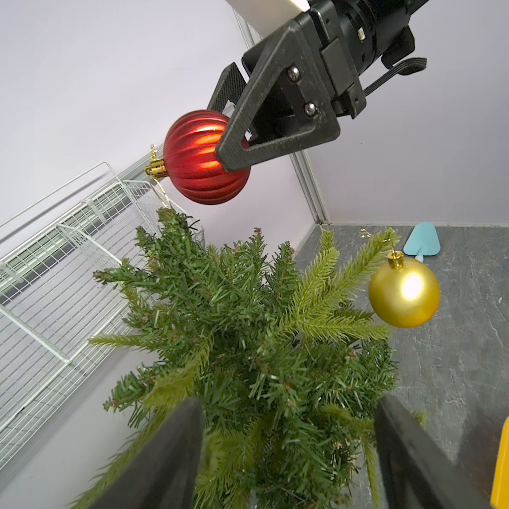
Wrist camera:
Identify whether the red bauble at (x=207, y=184) is left or right of the gripper in the image. Return JSON. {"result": "left"}
how far left-right is the matte gold bauble at (x=404, y=289) relative to the hand
[cm] Return JSON. Use signs: + is left. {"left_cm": -10.0}
Teleop check — nudging the hand 20 centimeters forward, would it still be short of the red bauble at (x=207, y=184)? Return JSON. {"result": false}
how far away is the matte gold bauble at (x=404, y=289) from the camera in this shot
[cm] Return JSON. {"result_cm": 23.5}
